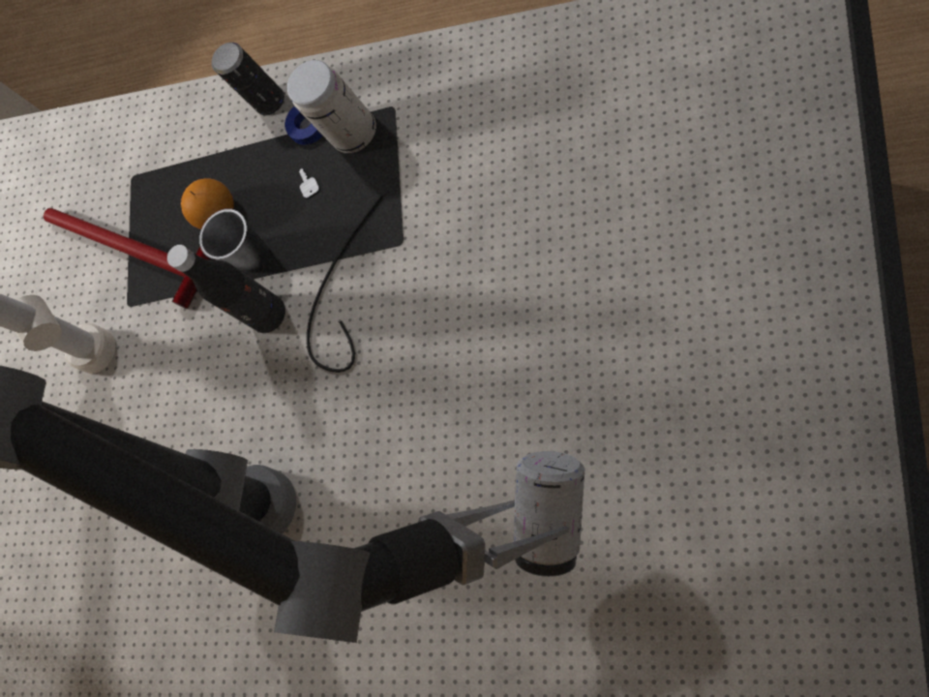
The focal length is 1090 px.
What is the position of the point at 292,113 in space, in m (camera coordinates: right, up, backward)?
(-0.263, 0.360, -1.666)

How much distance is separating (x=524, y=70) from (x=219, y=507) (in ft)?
2.734

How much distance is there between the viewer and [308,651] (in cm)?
141.8

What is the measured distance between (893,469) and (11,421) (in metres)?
0.943

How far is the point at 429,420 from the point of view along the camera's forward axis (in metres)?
1.457

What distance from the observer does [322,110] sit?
1.512 m

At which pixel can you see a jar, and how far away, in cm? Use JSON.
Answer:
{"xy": [549, 510], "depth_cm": 118.7}

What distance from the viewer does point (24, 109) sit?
2.802m

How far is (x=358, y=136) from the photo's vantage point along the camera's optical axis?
1.591 m

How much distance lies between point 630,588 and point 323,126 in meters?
0.765

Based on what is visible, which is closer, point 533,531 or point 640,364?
point 533,531

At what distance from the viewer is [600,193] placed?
4.825 feet

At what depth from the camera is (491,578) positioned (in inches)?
53.69

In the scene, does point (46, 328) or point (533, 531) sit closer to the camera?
point (533, 531)

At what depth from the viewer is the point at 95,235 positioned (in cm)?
172.2

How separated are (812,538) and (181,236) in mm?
1029

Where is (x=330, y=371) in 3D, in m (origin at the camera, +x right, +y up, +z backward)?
(-0.188, -0.032, -1.526)

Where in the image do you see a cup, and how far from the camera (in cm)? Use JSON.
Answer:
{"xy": [228, 236], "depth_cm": 161.5}

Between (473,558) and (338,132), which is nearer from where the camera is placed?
(473,558)
